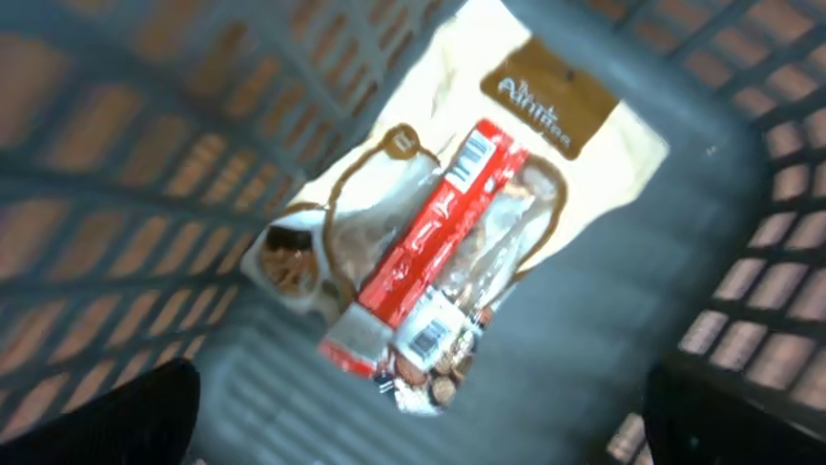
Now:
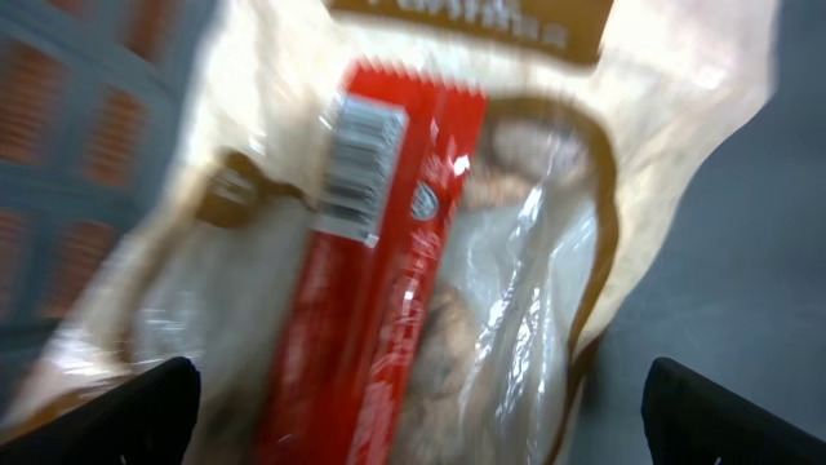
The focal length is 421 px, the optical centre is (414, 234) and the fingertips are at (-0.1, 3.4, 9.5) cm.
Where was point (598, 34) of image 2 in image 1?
[581, 147]
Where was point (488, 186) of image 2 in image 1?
[514, 188]
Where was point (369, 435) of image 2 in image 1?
[438, 260]
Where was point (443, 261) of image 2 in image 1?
[486, 210]
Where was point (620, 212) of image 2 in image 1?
[559, 220]
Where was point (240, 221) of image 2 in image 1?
[400, 157]
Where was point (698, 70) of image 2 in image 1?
[613, 178]
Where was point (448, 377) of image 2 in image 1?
[471, 254]
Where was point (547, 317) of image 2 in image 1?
[514, 248]
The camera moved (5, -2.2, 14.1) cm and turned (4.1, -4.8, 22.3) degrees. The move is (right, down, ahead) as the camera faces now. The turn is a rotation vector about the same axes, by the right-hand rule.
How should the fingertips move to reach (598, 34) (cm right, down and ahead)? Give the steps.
Same point in image 1: (581, 147)
Lens distortion: small
Without the rotation = (581, 147) rotated by (-4.1, 4.8, -22.3) degrees = (578, 111)
Parallax in y = 111 - 34 = 77 px
Pixels from centre = 111 - 234 = -123 px
Depth = (focal length · move down - pixels from centre · move ahead) / parallax = (421 · (-2.2) - (-123) · 14.1) / 77 = (-926.2 - (-1734.3)) / 77 = 808.1 / 77 = 10.5 cm
Right of the camera = (x - centre x) · depth / focal length = (598 - 414) · 10.5 / 421 = 4.6 cm
Down from the camera = (y - centre y) · depth / focal length = (34 - 234) · 10.5 / 421 = -5.0 cm
Offset = (right, down, depth) - fingertips = (4.6, -5.0, 10.5) - (-0.1, 3.4, 9.5) = (4.7, -8.4, 1.0) cm
Between the fingers? no
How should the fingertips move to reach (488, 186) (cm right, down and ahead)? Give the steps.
Same point in image 1: (514, 188)
Lens distortion: small
Without the rotation = (514, 188) rotated by (-4.1, 4.8, -22.3) degrees = (530, 175)
Parallax in x = 530 - 488 = 42 px
Pixels from centre = 530 - 414 = 116 px
Depth = (focal length · move right - pixels from centre · move ahead) / parallax = (421 · 5 - 116 · 14.1) / 42 = (2105 - 1635.6) / 42 = 469.4 / 42 = 11.2 cm
Right of the camera = (x - centre x) · depth / focal length = (488 - 414) · 11.2 / 421 = 2.0 cm
Down from the camera = (y - centre y) · depth / focal length = (186 - 234) · 11.2 / 421 = -1.3 cm
Offset = (right, down, depth) - fingertips = (2.0, -1.3, 11.2) - (-0.1, 3.4, 9.5) = (2.1, -4.7, 1.7) cm
Between the fingers? no
